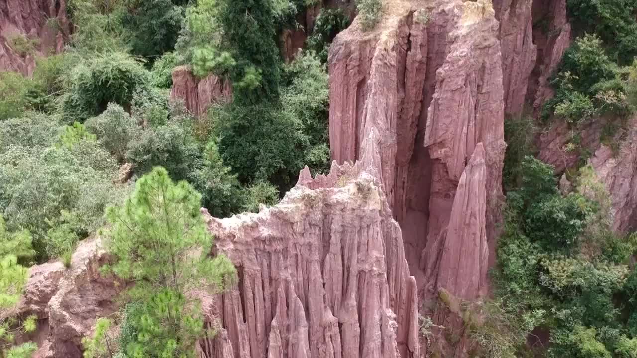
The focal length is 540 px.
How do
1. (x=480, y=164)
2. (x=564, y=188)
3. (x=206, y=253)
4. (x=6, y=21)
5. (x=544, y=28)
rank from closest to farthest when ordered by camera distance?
(x=206, y=253), (x=480, y=164), (x=564, y=188), (x=544, y=28), (x=6, y=21)

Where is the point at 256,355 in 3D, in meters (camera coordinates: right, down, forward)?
(-1.47, 4.14, 12.79)

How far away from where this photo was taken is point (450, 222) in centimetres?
1955

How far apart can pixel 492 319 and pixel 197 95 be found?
1685cm

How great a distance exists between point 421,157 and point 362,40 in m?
5.35

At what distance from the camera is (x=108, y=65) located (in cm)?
2447

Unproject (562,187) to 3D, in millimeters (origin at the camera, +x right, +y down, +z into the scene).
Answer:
(9973, 356, 22266)

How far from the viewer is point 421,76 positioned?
2083 centimetres

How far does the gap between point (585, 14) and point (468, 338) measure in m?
16.9

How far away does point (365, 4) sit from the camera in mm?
20141

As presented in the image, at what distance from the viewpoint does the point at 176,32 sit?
30281 millimetres

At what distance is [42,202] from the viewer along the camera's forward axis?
49.4 feet

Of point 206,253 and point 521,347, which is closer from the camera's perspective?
point 206,253

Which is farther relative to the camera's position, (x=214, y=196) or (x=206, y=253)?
(x=214, y=196)

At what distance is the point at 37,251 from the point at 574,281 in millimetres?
17437

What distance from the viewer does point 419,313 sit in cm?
1984

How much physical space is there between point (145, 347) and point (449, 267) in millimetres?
12475

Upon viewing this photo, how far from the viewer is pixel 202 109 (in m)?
26.5

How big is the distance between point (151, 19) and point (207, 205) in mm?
14752

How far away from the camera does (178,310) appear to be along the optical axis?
412 inches

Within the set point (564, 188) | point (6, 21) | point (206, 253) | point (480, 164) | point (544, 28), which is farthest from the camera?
point (6, 21)

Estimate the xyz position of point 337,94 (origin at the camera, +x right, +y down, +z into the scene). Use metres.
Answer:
(0.72, -3.21, 20.61)
